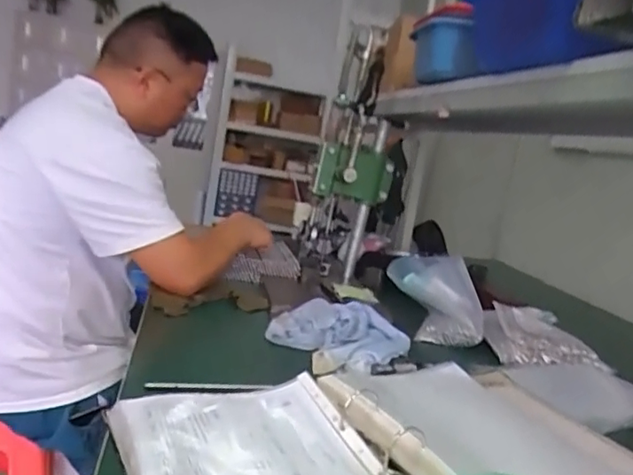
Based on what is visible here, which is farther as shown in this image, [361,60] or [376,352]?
[361,60]

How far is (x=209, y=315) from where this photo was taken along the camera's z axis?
39.53 inches

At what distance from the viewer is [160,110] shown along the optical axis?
1.01 m

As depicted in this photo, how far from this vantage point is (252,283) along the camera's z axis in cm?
120.4

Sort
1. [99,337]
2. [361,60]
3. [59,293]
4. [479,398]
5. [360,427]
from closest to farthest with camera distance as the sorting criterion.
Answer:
[360,427] → [479,398] → [59,293] → [99,337] → [361,60]

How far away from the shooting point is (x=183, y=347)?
0.99m

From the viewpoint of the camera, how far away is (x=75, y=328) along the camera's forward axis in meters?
1.00

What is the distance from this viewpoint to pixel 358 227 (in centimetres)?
131.9

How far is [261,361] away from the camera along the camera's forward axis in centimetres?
102.2

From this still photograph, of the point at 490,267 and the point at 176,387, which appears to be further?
the point at 490,267

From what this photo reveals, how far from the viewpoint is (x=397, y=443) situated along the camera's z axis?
1.809 ft

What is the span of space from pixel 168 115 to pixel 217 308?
367 millimetres

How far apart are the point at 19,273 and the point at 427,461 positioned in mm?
715

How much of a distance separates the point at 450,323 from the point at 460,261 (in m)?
0.12

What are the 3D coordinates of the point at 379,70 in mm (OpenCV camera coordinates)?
(137, -362, 1208)

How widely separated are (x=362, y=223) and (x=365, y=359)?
1.806ft

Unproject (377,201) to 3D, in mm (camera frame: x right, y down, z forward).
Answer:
(141, -83, 1297)

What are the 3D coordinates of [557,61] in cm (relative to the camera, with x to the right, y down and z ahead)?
(28.4, -20.7, 65.7)

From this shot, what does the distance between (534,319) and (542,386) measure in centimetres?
20.4

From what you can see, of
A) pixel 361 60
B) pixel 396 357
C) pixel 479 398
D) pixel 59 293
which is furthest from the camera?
pixel 361 60

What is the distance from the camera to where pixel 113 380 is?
106.5 cm

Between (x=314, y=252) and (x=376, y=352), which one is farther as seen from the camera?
(x=314, y=252)

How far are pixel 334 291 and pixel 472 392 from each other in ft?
1.51
